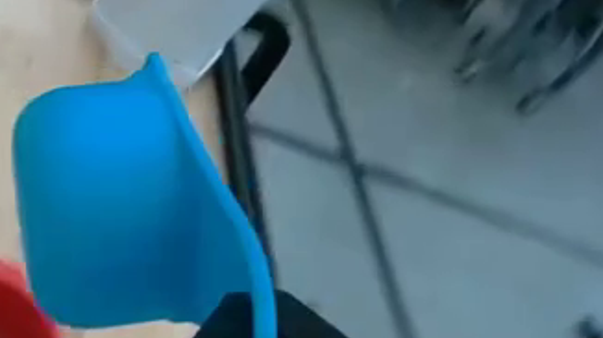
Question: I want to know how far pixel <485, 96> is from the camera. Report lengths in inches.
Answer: ~149.1 inches

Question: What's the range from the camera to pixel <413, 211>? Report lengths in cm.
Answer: ~242.7 centimetres

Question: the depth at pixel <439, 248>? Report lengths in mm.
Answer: ~2351 millimetres

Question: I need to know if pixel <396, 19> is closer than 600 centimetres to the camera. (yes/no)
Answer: Yes

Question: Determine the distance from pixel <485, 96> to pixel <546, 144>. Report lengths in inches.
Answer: ~17.3 inches

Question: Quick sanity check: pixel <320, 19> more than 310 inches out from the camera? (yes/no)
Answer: No

